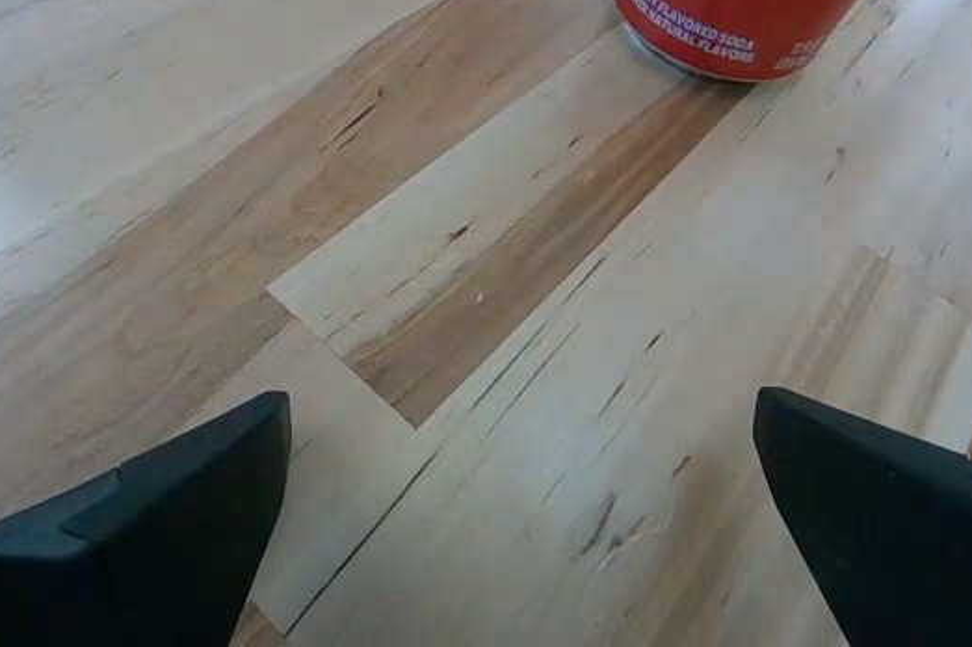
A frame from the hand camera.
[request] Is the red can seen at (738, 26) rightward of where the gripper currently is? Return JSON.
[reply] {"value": true}
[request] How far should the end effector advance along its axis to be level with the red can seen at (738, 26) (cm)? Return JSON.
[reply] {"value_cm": 7.7}
